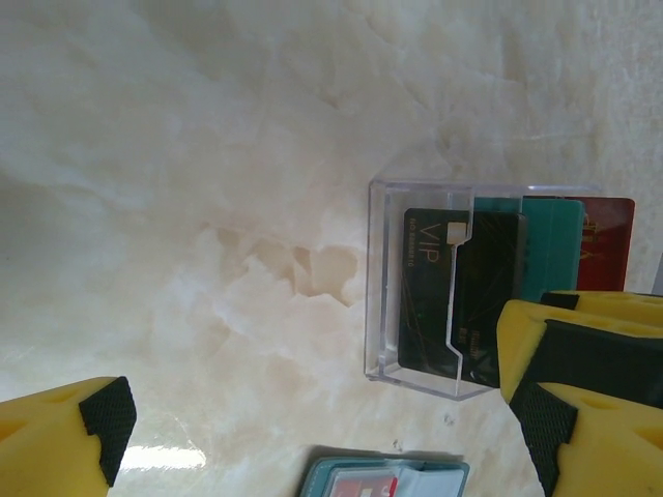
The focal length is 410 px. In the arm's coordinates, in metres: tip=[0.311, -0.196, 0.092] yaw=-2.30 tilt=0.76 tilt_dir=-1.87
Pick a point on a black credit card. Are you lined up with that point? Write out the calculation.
Black credit card: pixel (489, 259)
Going straight down, the gripper lands at: (189, 316)
Error right in the picture ≈ 0.125 m
Error up in the picture ≈ 0.015 m
Picture right, in the arm's axes = (cos(yaw), sin(yaw)) = (cos(-2.30), sin(-2.30)) = (-0.666, -0.746)
Picture up, in the arm's axes = (-sin(yaw), cos(yaw)) = (0.746, -0.666)
Move = error right × picture right + error up × picture up = 0.125 × (-0.666, -0.746) + 0.015 × (0.746, -0.666) = (-0.072, -0.103) m
Goal = tip + move = (0.311, -0.196) + (-0.072, -0.103) = (0.239, -0.299) m
Length of the move = √((-0.072)² + (-0.103)²) = 0.126 m
Lined up (within 0.02 m)? 0.126 ≥ 0.02, so no
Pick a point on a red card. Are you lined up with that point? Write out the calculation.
Red card: pixel (608, 216)
Going straight down, the gripper lands at: (189, 316)
Error right in the picture ≈ 0.197 m
Error up in the picture ≈ 0.034 m
Picture right, in the arm's axes = (cos(yaw), sin(yaw)) = (cos(-2.30), sin(-2.30)) = (-0.666, -0.746)
Picture up, in the arm's axes = (-sin(yaw), cos(yaw)) = (0.746, -0.666)
Move = error right × picture right + error up × picture up = 0.197 × (-0.666, -0.746) + 0.034 × (0.746, -0.666) = (-0.106, -0.170) m
Goal = tip + move = (0.311, -0.196) + (-0.106, -0.170) = (0.205, -0.366) m
Length of the move = √((-0.106)² + (-0.170)²) = 0.200 m
Lined up (within 0.02 m)? 0.200 ≥ 0.02, so no
